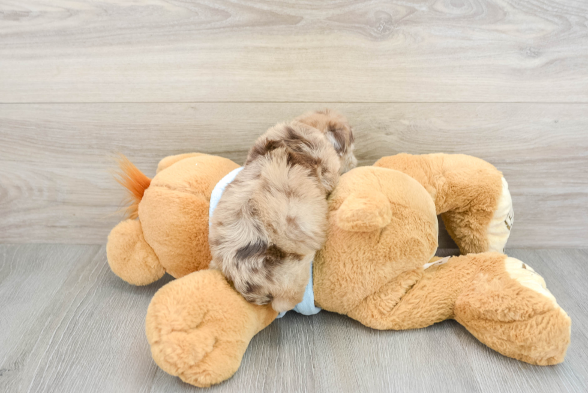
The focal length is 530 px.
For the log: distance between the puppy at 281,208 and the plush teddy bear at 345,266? roughly 12.0cm
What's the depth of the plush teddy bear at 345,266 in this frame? Somewhere near 65.2cm.
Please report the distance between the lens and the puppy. Somewhere near 59.8cm.
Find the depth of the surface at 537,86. Looks like 77.5cm.
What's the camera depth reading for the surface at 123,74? It's about 78.4cm away.
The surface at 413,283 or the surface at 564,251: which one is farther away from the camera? That would be the surface at 564,251.
